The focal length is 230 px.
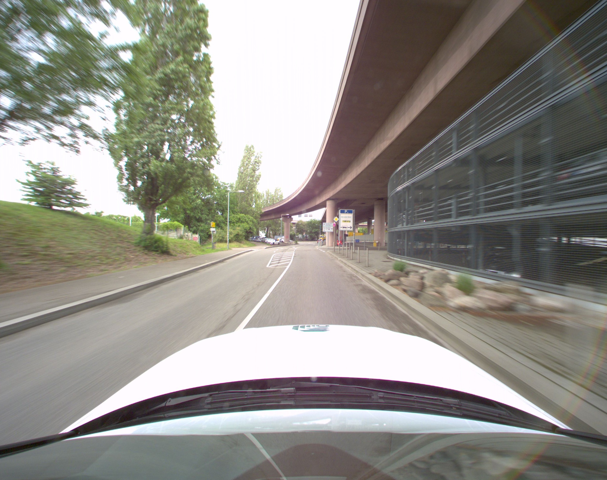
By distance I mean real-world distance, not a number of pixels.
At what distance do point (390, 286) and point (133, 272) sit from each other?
10.6m

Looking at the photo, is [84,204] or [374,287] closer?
[374,287]

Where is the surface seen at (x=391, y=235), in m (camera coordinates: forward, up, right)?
(16.63, 0.25, 6.12)

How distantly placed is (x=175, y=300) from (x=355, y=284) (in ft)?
17.7

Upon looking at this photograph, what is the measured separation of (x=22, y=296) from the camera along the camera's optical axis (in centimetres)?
576

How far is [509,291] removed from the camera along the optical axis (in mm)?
5417

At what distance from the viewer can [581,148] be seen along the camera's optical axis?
4721 millimetres

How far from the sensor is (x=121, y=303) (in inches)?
224

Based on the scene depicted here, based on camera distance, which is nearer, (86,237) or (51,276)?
(51,276)

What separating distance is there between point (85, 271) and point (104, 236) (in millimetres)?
6057

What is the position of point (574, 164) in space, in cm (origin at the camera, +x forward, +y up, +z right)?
(576, 186, 675)

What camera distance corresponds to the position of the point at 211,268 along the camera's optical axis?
502 inches

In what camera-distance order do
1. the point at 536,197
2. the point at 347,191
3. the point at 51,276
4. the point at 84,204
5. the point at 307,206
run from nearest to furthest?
the point at 536,197 → the point at 51,276 → the point at 84,204 → the point at 347,191 → the point at 307,206

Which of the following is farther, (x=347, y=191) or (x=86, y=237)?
(x=347, y=191)

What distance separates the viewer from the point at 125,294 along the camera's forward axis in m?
6.44

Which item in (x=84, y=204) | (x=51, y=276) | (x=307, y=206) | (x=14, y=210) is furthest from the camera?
(x=307, y=206)

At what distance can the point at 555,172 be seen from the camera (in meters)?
5.50

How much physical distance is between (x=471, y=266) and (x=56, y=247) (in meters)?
18.0

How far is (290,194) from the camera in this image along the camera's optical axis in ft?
196

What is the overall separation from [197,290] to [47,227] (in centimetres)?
1157

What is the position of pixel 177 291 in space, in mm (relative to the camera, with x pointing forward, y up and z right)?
(7028, -1600, -4032)

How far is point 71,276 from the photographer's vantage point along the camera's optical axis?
29.2ft

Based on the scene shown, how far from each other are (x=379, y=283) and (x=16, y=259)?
1356cm
